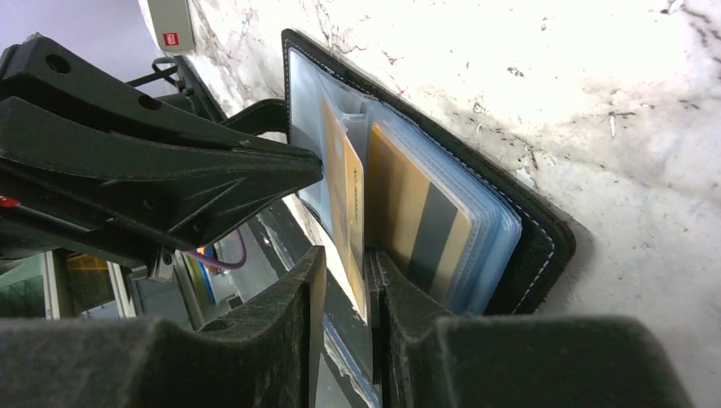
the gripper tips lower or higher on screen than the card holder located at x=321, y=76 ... lower
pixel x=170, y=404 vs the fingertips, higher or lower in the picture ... lower
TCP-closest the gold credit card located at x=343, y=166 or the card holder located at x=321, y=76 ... the gold credit card
